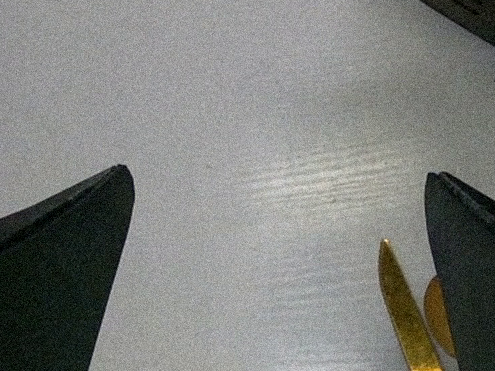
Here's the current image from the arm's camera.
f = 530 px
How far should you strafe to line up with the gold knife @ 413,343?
2.6 in to the right
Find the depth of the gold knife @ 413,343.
10.7 in
